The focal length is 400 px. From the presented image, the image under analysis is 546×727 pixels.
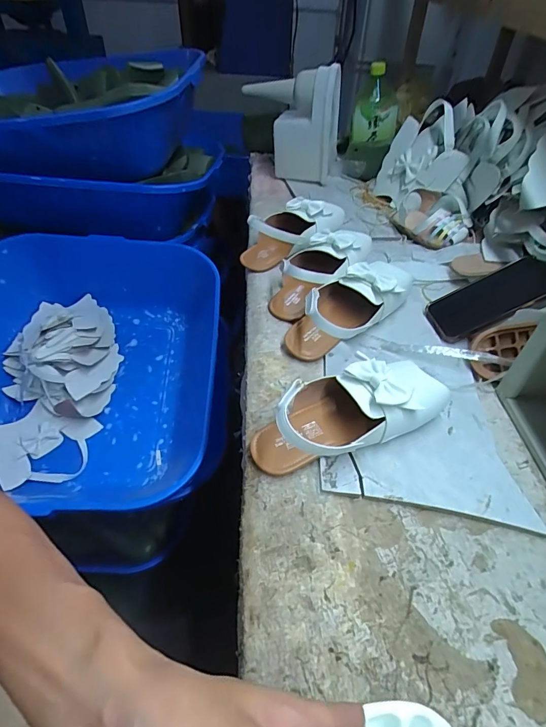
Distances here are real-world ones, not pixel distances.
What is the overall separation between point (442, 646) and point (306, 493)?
154 millimetres

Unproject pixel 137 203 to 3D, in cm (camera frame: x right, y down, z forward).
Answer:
(-29.6, -35.1, 87.0)

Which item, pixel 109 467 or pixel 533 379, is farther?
pixel 109 467

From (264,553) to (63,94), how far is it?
1115 millimetres

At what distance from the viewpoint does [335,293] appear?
550 millimetres

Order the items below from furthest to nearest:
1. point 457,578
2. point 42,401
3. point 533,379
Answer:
point 42,401, point 533,379, point 457,578

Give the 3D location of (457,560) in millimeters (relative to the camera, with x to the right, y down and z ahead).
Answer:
(160, 171, 346)

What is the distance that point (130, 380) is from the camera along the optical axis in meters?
0.887

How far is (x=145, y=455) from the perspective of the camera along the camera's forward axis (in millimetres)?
793

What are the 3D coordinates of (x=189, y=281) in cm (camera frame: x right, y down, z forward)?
(-19.9, -19.5, 94.3)

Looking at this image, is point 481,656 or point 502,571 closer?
point 481,656

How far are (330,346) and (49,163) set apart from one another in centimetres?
69.9

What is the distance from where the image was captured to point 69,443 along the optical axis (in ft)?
2.574

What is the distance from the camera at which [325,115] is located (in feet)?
2.375

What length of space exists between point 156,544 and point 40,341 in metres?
0.497

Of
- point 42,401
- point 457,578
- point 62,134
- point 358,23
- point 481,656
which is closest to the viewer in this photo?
point 481,656

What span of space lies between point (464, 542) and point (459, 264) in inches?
16.61

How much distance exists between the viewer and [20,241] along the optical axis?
0.870 m

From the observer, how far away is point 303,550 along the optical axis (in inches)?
13.58

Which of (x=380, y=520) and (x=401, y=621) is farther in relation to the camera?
(x=380, y=520)

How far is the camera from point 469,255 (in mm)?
614

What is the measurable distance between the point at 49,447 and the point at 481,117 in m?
0.966

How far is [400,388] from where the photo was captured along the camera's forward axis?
390 millimetres
